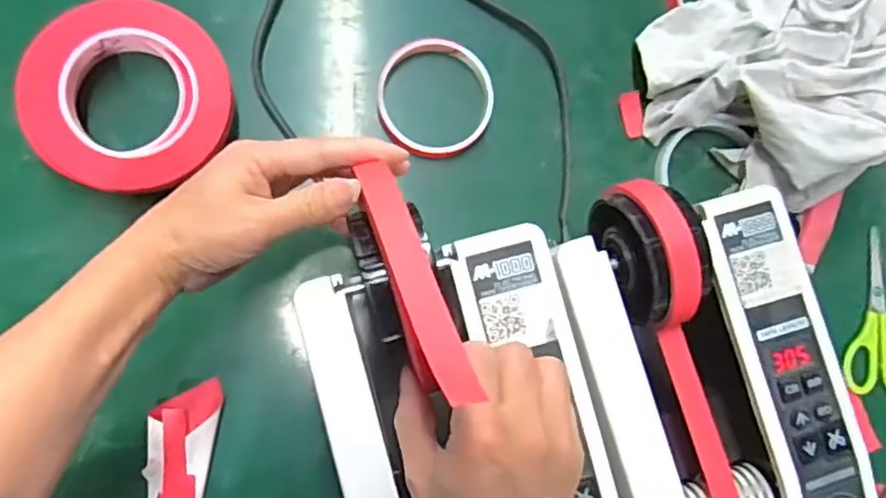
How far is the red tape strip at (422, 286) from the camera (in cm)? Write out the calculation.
Endpoints: (360, 163), (460, 406)
Actual span ≈ 10.8 cm
Span in pixels = √((460 − 360)² + (406 − 163)²) = 263 px
Focal length ≈ 660 px
Depth = focal length × actual span / span in pixels = 660 × 10.8 / 263 = 27.1 cm
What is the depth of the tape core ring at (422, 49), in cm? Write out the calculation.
Endpoints: (437, 38), (437, 159)
Actual span ≈ 8.9 cm
Span in pixels = 159 − 38 = 121 px
Depth = focal length × actual span / span in pixels = 660 × 8.9 / 121 = 48.5 cm
